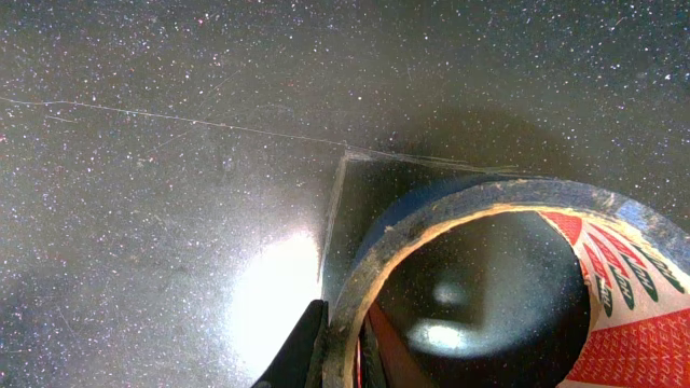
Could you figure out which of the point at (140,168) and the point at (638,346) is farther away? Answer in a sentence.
The point at (140,168) is further away.
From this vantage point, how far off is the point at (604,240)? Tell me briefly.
Roughly 3.7 in.
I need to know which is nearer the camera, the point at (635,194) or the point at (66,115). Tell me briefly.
Going with the point at (635,194).
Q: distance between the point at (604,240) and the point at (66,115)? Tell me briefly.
About 7.7 in.
